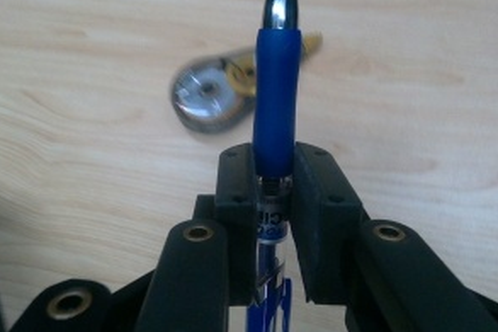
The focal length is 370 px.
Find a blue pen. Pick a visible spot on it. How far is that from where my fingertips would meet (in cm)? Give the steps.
Where the fingertips would meet: pixel (264, 181), depth ≈ 11.2 cm
Blue pen: pixel (279, 34), depth ≈ 9.3 cm
Ahead = object depth - fingertip depth = 9.3 - 11.2 = -1.9 cm
Right of the fingertips ≈ 0.2 cm
Down from the fingertips ≈ -3.8 cm
Total distance = √(ahead² + right² + down²) = √((-1.9)² + 0.2² + (-3.8)²) = 4.3 cm
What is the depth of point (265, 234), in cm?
10.2
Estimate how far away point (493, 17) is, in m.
0.231
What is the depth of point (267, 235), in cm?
10.2
